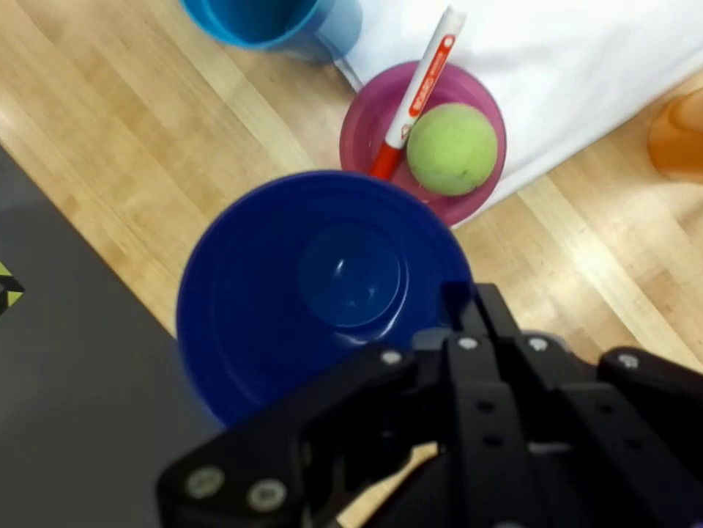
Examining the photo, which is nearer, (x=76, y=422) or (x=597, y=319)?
(x=597, y=319)

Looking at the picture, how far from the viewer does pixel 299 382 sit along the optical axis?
0.205 metres

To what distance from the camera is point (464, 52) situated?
0.410 metres

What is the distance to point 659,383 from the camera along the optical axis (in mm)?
108

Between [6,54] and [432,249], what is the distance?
1.520 ft

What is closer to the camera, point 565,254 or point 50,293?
point 565,254

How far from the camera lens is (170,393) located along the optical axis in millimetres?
1701

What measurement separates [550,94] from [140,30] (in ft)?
1.096

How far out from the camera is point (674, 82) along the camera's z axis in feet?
1.263

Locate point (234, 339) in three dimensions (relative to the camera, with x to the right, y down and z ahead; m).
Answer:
(-0.042, 0.028, 0.198)

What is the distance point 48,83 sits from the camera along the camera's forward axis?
47.3 cm

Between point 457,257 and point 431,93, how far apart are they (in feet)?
0.787

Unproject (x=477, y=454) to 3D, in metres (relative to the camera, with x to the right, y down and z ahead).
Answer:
(0.019, 0.029, 0.082)

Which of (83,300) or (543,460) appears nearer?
(543,460)

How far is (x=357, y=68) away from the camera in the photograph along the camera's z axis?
424mm

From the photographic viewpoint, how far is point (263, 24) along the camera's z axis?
372mm

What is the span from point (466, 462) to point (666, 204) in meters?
0.409
